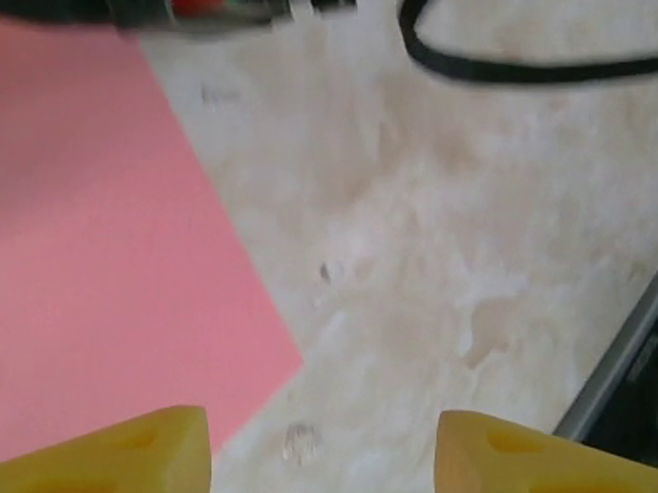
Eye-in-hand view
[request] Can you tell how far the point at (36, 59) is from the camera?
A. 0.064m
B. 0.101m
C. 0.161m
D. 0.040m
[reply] C
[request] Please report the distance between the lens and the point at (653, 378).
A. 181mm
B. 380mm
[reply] B
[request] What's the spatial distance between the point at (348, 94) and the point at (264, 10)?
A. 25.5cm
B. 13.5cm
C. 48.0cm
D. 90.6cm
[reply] B
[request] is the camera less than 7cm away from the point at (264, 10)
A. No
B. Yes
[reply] A
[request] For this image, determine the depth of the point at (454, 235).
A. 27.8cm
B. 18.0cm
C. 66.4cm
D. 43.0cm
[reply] A
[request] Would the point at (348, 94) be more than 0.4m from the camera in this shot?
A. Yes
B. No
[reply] B
